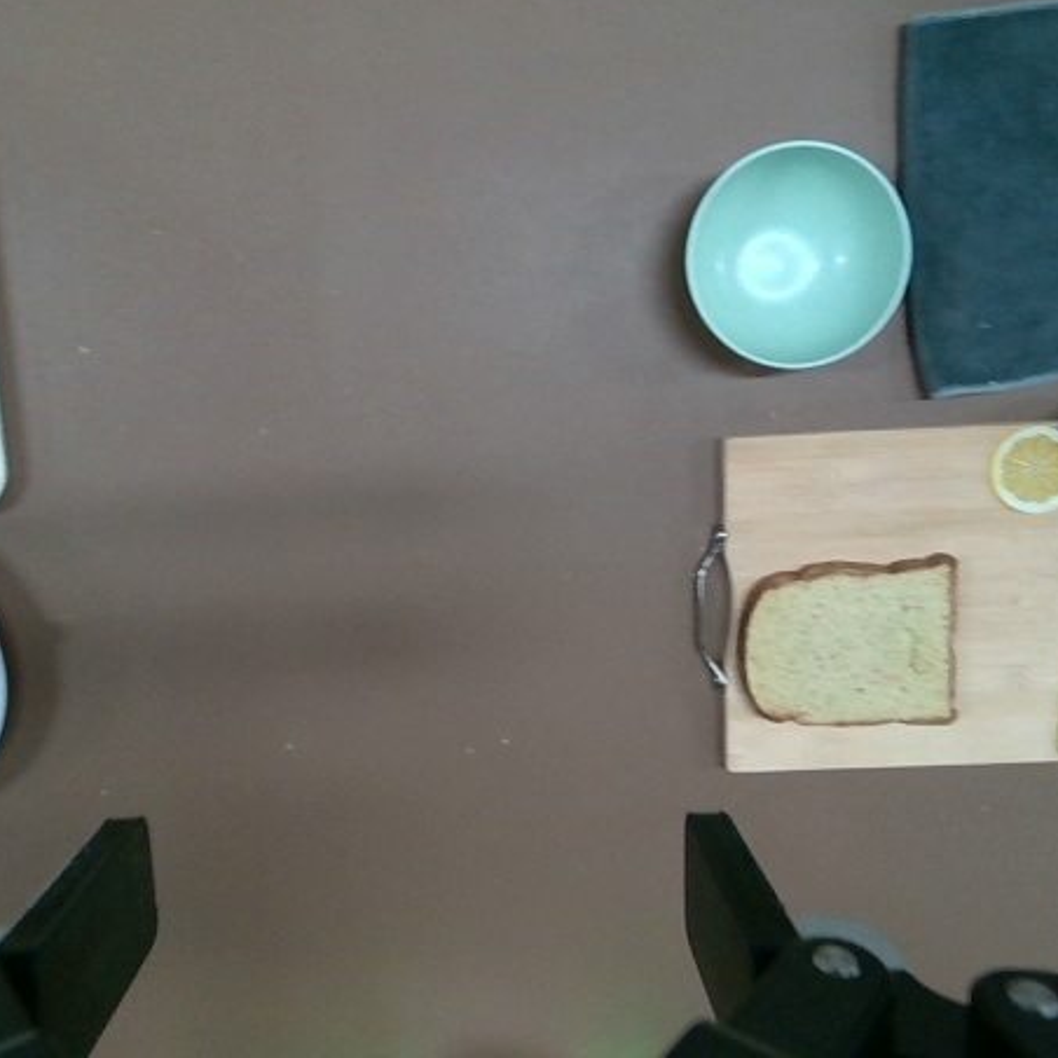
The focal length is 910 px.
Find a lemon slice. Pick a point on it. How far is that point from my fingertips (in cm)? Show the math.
Where the fingertips would meet: pixel (420, 829), depth ~ 16.4 cm
Lemon slice: pixel (1040, 462), depth ~ 59.3 cm
Forward = object depth - fingertip depth = 59.3 - 16.4 = 42.9 cm
Right of the fingertips ~ 38.1 cm
Down from the fingertips ~ -8.5 cm
Total distance = sqrt(forward**2 + right**2 + down**2) = sqrt(42.9**2 + 38.1**2 + (-8.5)**2) = 58.0 cm
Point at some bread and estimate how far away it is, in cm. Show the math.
Pixel: (846, 642)
Edges: (743, 639), (951, 639)
Size in the image = 951 - 743 = 208 px
Physical size ~ 14.3 cm
Distance = focal length * physical size / size in the image = 910 * 14.3 / 208 = 62.6 cm
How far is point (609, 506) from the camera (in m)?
0.620
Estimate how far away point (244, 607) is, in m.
0.640
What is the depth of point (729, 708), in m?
0.631
